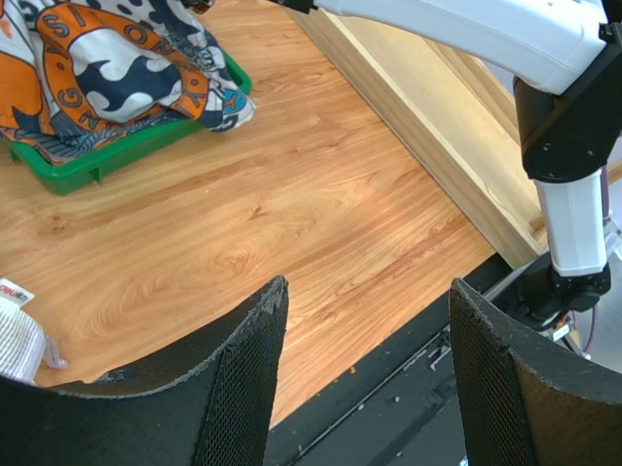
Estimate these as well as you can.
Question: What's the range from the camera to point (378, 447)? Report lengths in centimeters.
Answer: 47.0 centimeters

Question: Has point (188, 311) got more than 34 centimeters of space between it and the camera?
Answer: Yes

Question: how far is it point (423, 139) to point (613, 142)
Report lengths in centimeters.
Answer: 35.4 centimeters

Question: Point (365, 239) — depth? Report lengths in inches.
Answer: 23.1 inches

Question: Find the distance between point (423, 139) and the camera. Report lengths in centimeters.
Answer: 65.5 centimeters

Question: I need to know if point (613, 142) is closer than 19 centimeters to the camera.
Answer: No

